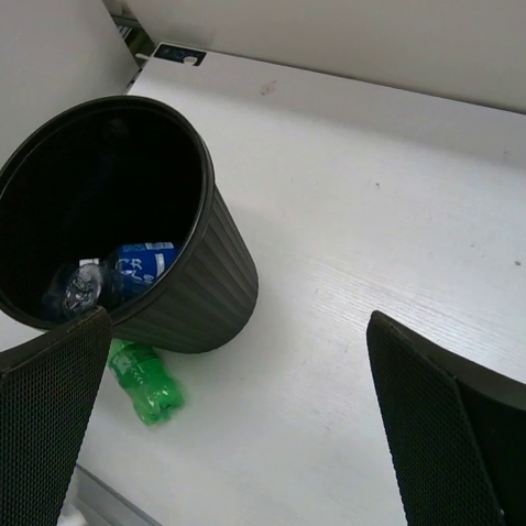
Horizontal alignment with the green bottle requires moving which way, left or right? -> Left.
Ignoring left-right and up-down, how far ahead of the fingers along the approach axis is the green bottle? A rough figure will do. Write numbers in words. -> One hundred sixty-six millimetres.
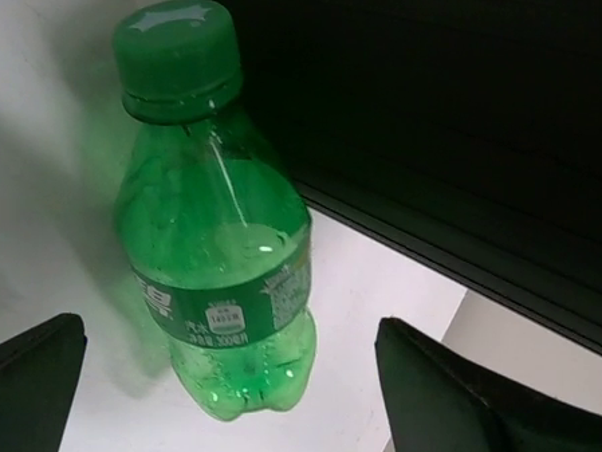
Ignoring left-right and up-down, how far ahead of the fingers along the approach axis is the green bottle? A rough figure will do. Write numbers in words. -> Eighteen millimetres.
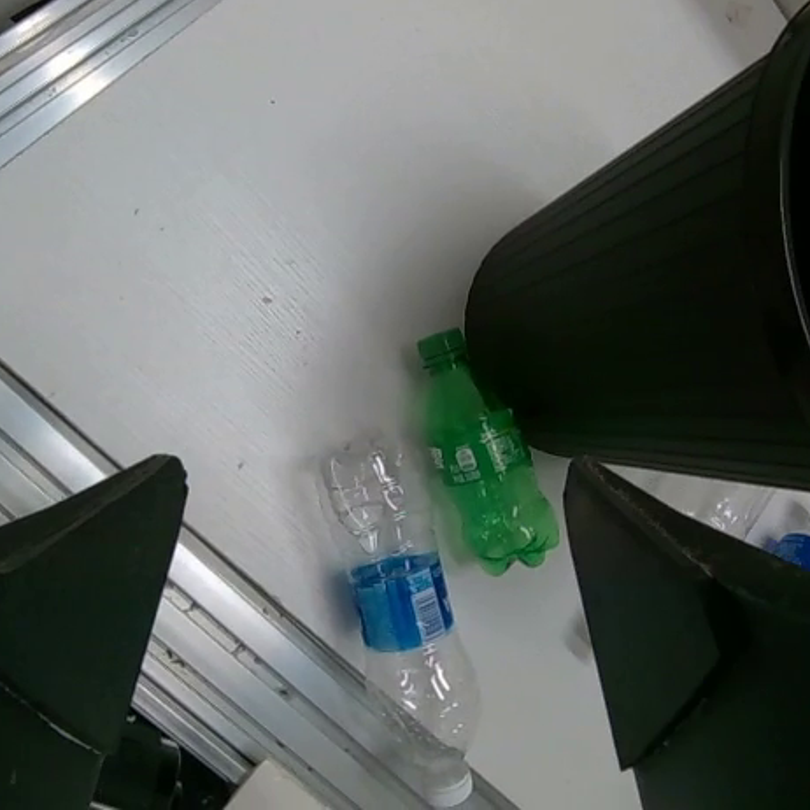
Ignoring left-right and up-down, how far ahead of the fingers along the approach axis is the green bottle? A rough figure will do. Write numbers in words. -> One hundred fifty-six millimetres.
